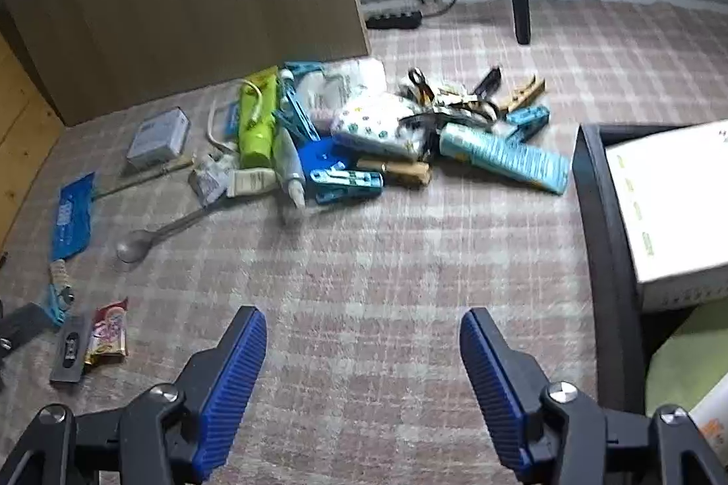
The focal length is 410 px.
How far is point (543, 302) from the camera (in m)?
0.241
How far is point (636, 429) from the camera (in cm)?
6.4
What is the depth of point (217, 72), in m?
0.474
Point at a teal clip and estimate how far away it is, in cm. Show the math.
Pixel: (333, 187)
Opposite edges: (313, 187), (381, 178)
Size in the image = sqrt((381 - 313)**2 + (187 - 178)**2) = 69 px
Physical size ~ 5.5 cm
Depth = focal length * physical size / size in the image = 410 * 5.5 / 69 = 32.7 cm
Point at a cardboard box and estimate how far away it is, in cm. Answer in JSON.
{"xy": [684, 256], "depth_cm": 16.6}
